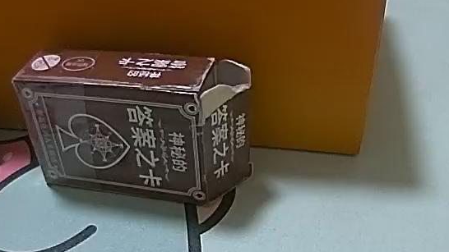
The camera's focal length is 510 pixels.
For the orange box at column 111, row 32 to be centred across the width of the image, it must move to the right.
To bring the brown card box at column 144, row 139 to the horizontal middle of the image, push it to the right.
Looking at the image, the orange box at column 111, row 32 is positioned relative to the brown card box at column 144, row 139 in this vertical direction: up.
